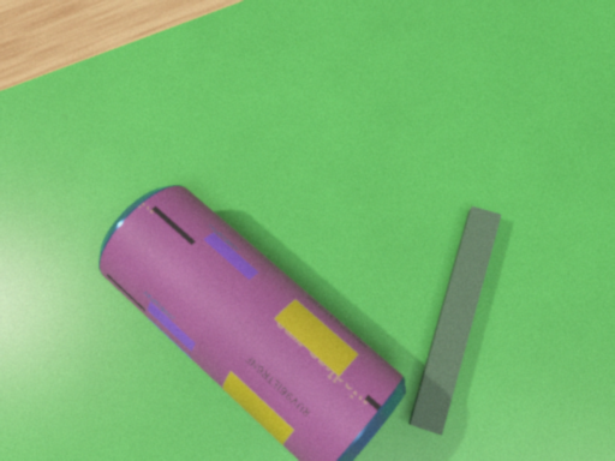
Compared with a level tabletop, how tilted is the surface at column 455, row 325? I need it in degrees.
approx. 0°
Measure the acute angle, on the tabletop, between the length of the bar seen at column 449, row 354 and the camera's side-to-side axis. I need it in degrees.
approx. 72°
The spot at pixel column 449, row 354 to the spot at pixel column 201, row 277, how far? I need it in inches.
approx. 4.5 inches
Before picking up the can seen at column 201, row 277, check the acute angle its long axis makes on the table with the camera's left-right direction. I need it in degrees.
approx. 41°
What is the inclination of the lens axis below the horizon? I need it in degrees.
approx. 75°
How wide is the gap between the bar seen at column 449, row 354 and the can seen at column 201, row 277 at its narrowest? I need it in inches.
approx. 0.4 inches
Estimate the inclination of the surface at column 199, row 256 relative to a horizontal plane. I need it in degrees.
approx. 17°
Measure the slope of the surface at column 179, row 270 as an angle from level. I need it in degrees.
approx. 4°
